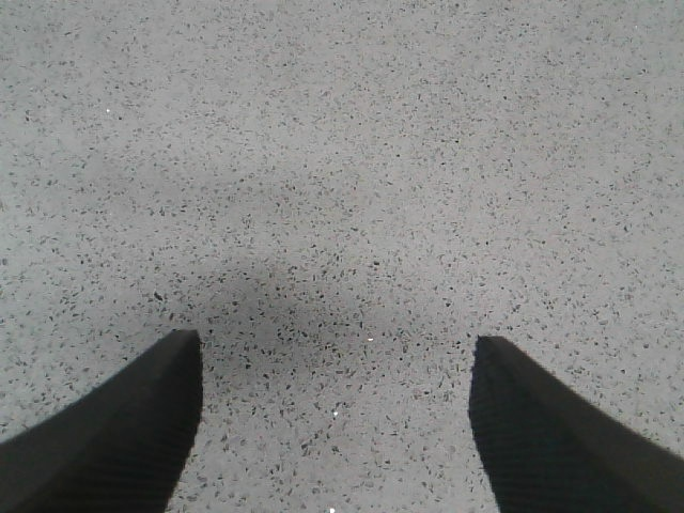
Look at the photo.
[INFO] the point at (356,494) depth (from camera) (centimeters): 24.6
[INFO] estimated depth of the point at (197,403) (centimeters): 10.6
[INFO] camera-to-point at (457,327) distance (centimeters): 28.2
